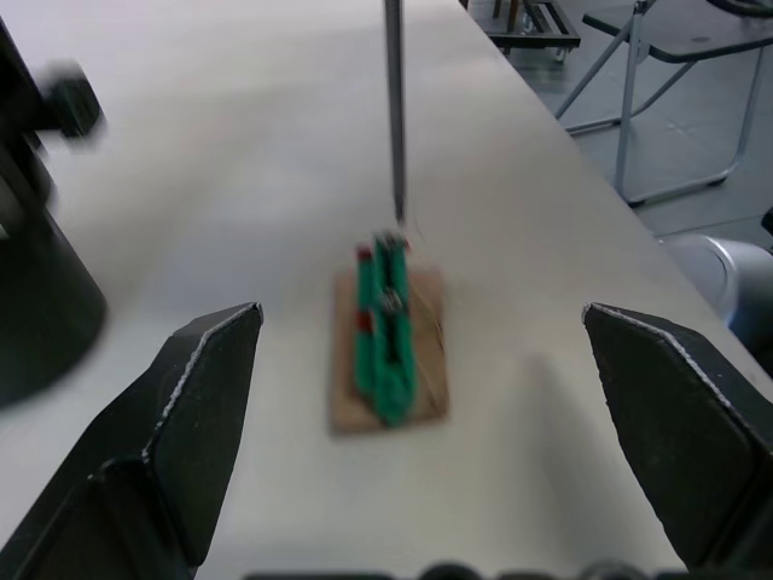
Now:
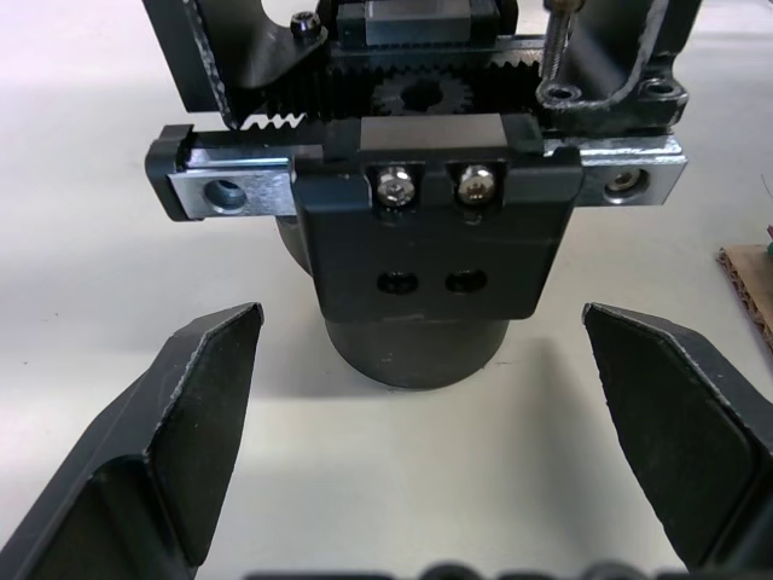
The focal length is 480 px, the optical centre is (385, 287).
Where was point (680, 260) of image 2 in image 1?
[296, 286]
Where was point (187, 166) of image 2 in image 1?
out of view
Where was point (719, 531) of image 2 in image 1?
on the gripper
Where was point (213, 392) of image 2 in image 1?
on the gripper
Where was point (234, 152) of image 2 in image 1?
out of view
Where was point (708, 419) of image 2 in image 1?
on the gripper
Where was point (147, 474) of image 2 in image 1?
on the gripper
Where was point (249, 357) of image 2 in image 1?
on the gripper
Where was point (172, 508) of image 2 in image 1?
on the gripper
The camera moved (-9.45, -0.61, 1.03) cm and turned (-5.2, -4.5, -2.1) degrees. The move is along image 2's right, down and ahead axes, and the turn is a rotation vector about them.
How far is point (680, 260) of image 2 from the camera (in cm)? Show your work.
Match in image 1: (296, 286)
Lens distortion: small
Without the rotation = (296, 286) rotated by (5.2, 4.5, 2.1) degrees = (335, 240)
Disparity in x = 335 - 680 = -345 px
Pixels from centre = 335 - 385 = -50 px
Depth = (focal length × move right - pixels from centre × move ahead) / disparity = (480 × (-9.45) - (-50) × 1.03) / (-345) = (-4536 - (-51.5)) / (-345) = -4484.5 / (-345) = 13.0 cm
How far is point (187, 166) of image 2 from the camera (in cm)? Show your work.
Match in image 1: out of view, so can't triangulate
Estimated depth ≈ 6.5 cm
